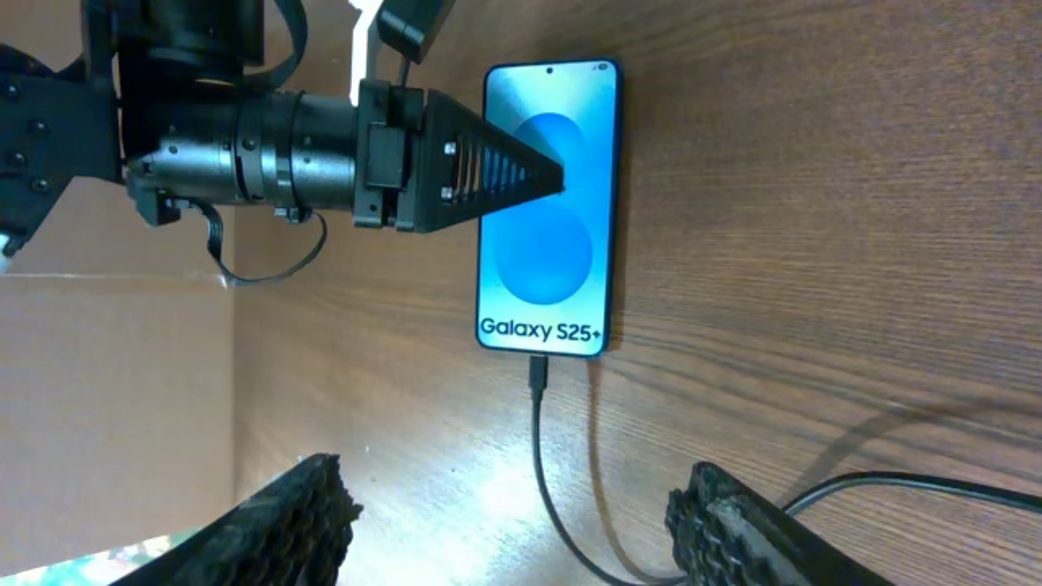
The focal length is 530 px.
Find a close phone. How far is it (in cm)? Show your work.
Position in the image: (551, 100)
Edges: (542, 352), (553, 63)
Apparent size = √((553 − 542)² + (352 − 63)²) = 289 px
Actual size ≈ 16.1 cm
Distance from the camera = focal length × actual size ÷ apparent size = 530 × 16.1 ÷ 289 = 29.5 cm
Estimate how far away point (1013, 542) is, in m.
0.168
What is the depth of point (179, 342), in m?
0.803
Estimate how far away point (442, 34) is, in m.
0.405
